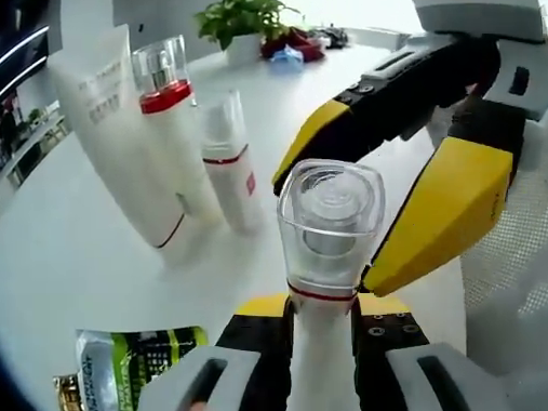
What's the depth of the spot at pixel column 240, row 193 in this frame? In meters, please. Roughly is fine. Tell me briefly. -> 0.16 metres from the camera.
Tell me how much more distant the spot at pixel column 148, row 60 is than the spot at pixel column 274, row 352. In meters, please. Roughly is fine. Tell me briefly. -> It's 0.05 metres deeper.
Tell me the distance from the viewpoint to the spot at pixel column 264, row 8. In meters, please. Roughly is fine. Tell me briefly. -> 0.61 metres, roughly.
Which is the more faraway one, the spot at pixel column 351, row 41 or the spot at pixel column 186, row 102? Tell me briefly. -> Looks like the spot at pixel column 351, row 41.
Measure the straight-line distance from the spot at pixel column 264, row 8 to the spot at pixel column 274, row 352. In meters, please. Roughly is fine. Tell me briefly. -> About 0.94 metres.
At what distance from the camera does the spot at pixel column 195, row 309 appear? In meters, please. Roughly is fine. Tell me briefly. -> It's 0.16 metres away.
